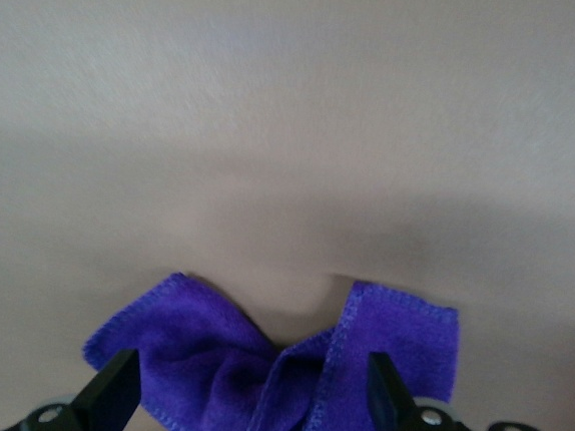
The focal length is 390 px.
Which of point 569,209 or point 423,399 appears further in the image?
point 569,209

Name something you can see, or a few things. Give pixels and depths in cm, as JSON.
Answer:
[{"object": "purple cloth", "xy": [260, 362], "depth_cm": 16.9}]

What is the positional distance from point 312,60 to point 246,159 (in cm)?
4.8

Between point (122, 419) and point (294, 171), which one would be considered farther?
point (294, 171)

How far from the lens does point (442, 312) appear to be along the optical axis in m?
0.155

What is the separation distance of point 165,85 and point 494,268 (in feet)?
0.531

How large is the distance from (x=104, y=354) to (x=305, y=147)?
0.124 metres

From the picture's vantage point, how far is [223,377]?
164 mm

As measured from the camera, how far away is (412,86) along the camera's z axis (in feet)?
0.520

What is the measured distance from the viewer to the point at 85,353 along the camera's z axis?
164 mm

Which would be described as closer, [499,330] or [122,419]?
[122,419]

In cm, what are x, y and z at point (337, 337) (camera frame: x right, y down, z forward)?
(2.0, 5.0, 15.8)

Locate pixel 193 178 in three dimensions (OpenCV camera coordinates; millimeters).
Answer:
(-41, -16, 167)

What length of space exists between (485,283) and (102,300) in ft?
0.572

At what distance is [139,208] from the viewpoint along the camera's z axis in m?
0.170

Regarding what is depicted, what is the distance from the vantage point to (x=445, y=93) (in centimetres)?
15.9

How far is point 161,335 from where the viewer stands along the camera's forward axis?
0.167 meters

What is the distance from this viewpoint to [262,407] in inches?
5.91
